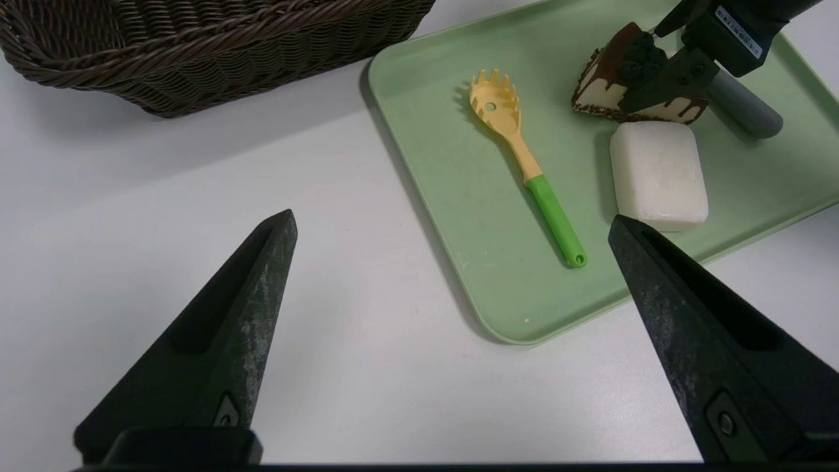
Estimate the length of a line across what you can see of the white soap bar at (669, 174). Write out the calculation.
Real size ~ 6.4 cm
Edge pixels: (614, 182), (701, 171)
Size in the image = sqrt((701 - 614)**2 + (182 - 171)**2) = 88 px
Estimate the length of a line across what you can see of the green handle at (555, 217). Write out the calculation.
Real size ~ 7.6 cm
Edge pixels: (533, 177), (582, 266)
Size in the image = sqrt((582 - 533)**2 + (266 - 177)**2) = 102 px
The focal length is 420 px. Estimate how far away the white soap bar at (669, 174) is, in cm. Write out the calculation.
Depth = focal length * real size / size in the image = 420 * 6.4 / 88 = 30.5 cm
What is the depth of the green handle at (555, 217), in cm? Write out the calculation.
Depth = focal length * real size / size in the image = 420 * 7.6 / 102 = 31.3 cm
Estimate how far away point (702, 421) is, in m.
0.08
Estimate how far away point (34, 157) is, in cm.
32.0
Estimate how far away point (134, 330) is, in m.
0.29
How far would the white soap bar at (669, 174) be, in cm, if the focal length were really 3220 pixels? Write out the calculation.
Depth = focal length * real size / size in the image = 3220 * 6.4 / 88 = 234.2 cm
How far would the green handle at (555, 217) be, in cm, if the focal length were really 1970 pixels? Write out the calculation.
Depth = focal length * real size / size in the image = 1970 * 7.6 / 102 = 146.8 cm
